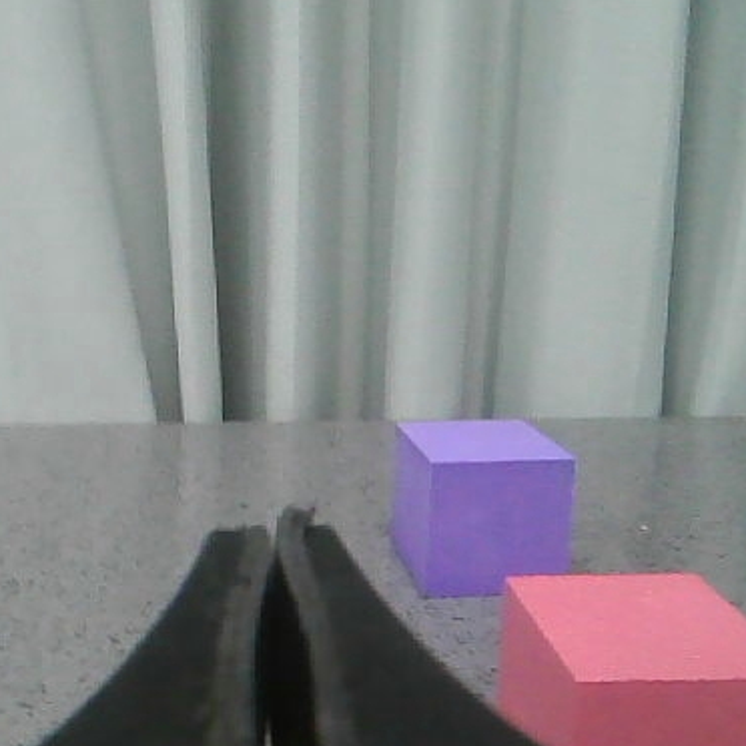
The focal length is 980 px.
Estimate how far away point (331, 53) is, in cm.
63.6
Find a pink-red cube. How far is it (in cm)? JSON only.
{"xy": [652, 706], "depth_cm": 24.1}
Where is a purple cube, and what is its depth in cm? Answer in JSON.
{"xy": [482, 502], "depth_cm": 40.2}
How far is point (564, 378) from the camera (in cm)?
69.2
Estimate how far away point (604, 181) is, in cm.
65.8
